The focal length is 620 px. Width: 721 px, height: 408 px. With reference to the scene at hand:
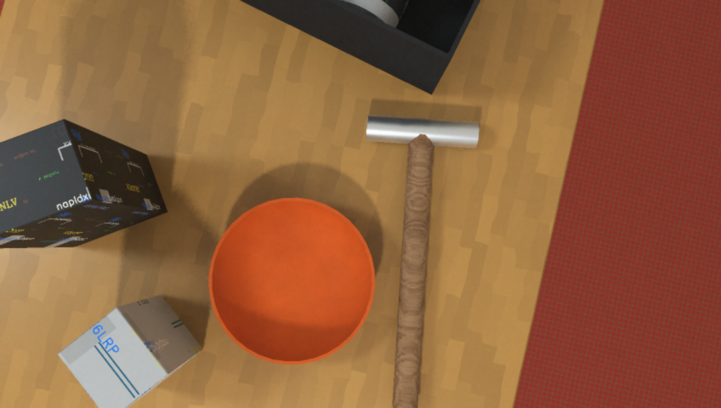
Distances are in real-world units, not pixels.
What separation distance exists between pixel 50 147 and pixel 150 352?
0.178 metres

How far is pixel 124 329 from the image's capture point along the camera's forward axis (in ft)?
1.642

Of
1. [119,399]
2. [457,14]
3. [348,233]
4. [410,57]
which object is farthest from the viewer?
[457,14]

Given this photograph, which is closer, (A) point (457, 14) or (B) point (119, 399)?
(B) point (119, 399)

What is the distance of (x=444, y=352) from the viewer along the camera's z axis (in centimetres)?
62.1

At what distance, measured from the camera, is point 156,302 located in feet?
1.946

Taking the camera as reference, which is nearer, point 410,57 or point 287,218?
point 410,57

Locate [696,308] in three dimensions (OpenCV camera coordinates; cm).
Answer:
(85.8, 26.8, 157.7)

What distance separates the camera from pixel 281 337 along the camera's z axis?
0.605 metres

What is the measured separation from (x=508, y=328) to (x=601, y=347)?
1078 millimetres

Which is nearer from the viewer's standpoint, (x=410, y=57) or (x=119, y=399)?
(x=119, y=399)

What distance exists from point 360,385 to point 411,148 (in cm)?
24.2

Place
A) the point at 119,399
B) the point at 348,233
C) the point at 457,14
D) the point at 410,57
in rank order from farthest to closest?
the point at 457,14 → the point at 348,233 → the point at 410,57 → the point at 119,399

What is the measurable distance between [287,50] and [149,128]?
6.39 inches

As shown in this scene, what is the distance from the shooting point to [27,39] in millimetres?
633

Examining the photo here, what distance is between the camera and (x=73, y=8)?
2.086ft

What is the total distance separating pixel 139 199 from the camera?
21.53 inches

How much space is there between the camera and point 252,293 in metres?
0.615

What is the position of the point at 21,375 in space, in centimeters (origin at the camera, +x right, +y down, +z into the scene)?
(-33.6, 17.0, 61.2)

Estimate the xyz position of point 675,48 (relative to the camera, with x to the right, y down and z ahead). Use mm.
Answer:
(824, -406, 1618)

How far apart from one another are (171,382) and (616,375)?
1291 mm

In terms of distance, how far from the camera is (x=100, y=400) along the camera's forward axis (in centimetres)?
49.7

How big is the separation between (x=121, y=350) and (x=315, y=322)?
0.613 feet
